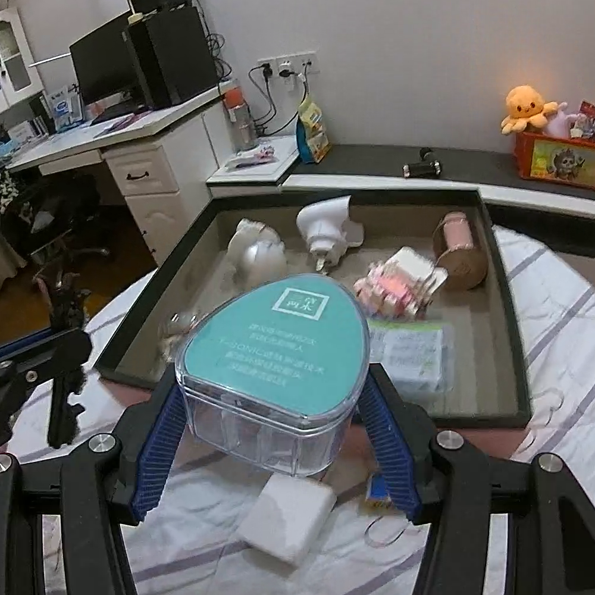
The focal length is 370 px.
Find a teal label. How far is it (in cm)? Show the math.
Position in the image: (291, 343)
Edge pixels: (216, 312), (367, 365)
Size in pixels = √((367 - 216)² + (365 - 312)²) = 160 px
Physical size ≈ 4.9 cm
Depth = focal length · physical size / size in pixels = 370 · 4.9 / 160 = 11.3 cm
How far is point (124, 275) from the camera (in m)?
1.77
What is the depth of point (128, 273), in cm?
177.0
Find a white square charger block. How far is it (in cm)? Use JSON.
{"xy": [291, 510], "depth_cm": 17.3}
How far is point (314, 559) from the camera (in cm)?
16.1
